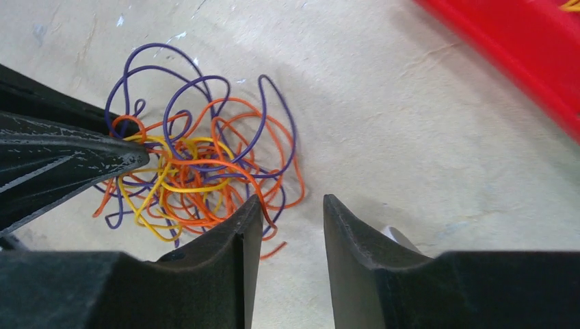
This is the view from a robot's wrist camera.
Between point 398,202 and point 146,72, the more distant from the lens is point 146,72.
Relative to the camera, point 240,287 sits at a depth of 9 cm.
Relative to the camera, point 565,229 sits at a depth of 15 cm.
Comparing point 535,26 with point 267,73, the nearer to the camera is point 535,26.
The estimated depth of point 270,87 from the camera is 19 cm.
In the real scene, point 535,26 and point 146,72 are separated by 22 cm, point to point.
